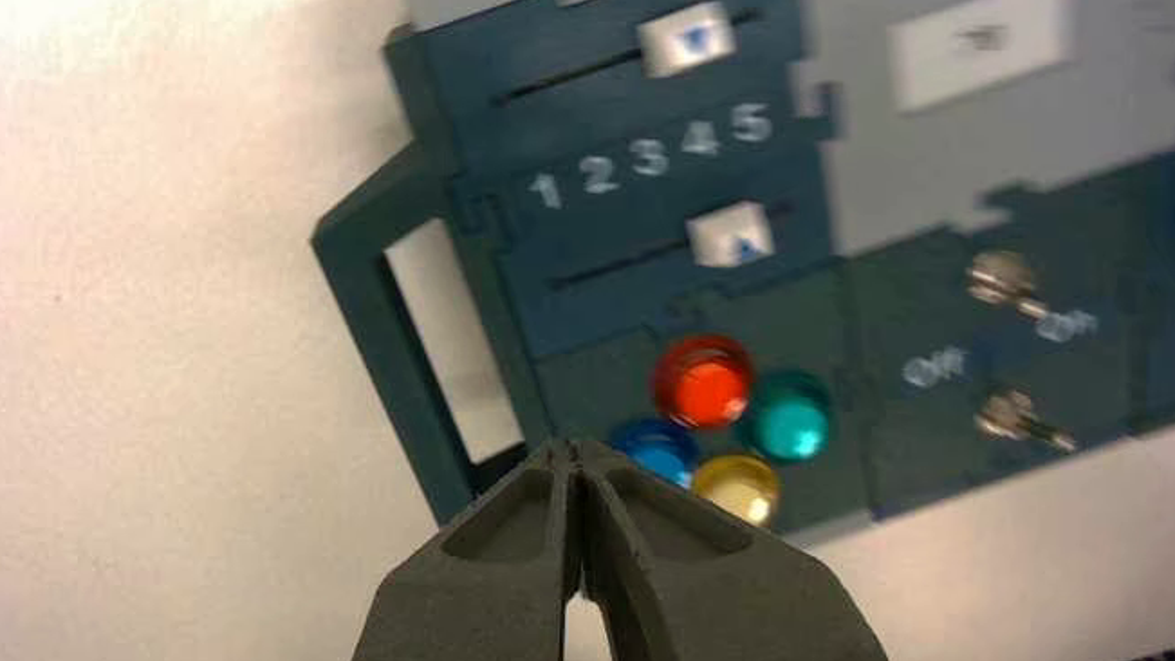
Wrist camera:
For a 5.2 centimetres opening, is the bottom slider narrow enough? Answer yes or no.
Yes
Find the depth of the bottom slider. Roughly is fine. Reply in plain English.
23 centimetres from the camera.
